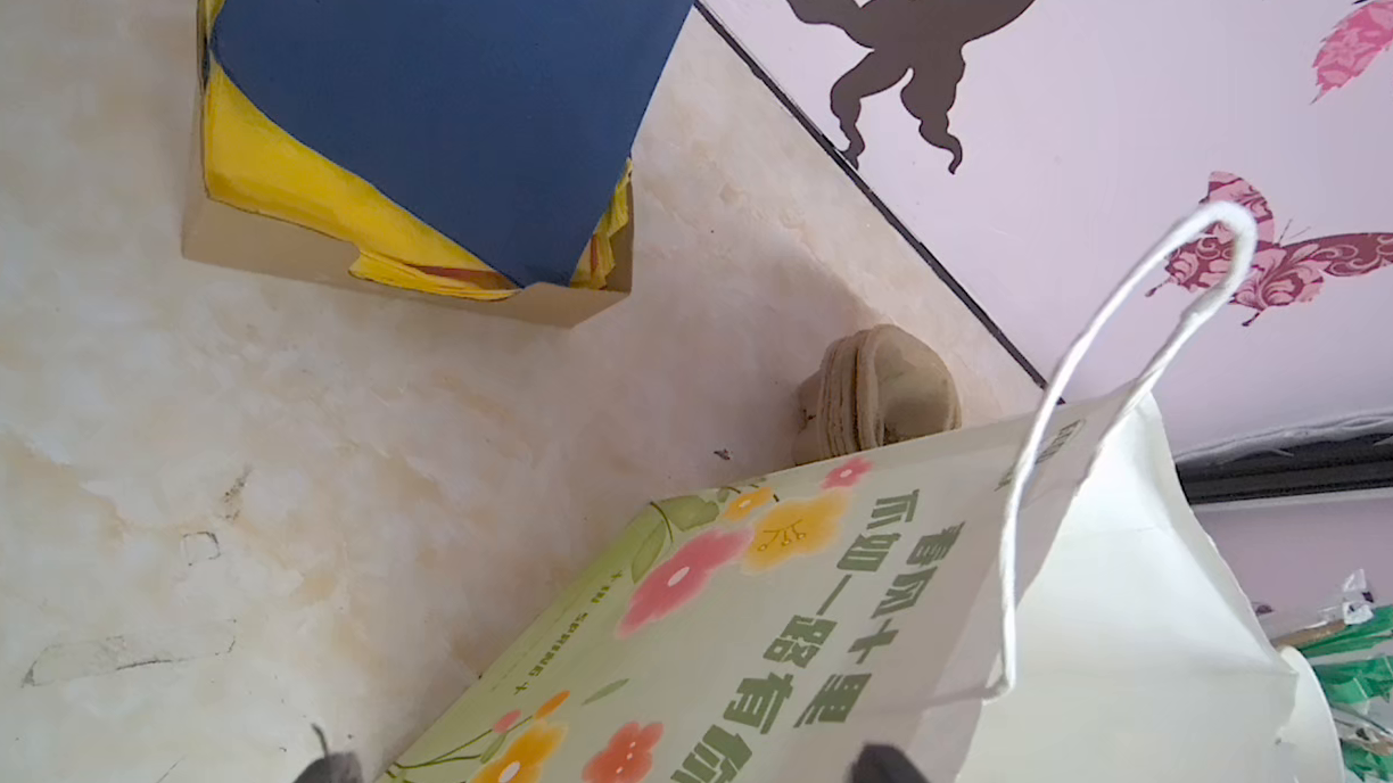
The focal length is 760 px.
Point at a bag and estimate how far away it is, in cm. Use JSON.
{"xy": [789, 620], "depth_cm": 24.6}
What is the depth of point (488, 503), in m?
0.39
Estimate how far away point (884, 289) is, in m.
0.66
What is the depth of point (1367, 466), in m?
0.75
